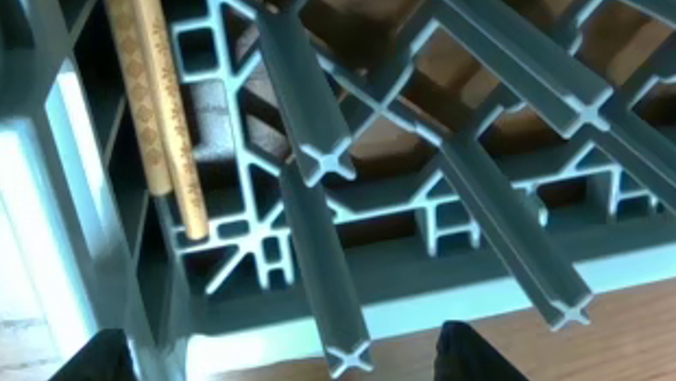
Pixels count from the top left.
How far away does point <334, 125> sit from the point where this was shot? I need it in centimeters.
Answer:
13.8 centimeters.
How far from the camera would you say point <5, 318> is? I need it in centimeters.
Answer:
25.7 centimeters.
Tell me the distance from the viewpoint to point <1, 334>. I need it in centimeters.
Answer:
26.0 centimeters.
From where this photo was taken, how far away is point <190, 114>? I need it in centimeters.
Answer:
22.6 centimeters.
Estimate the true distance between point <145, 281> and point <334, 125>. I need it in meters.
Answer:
0.103 meters.
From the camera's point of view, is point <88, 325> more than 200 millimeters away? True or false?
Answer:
False.
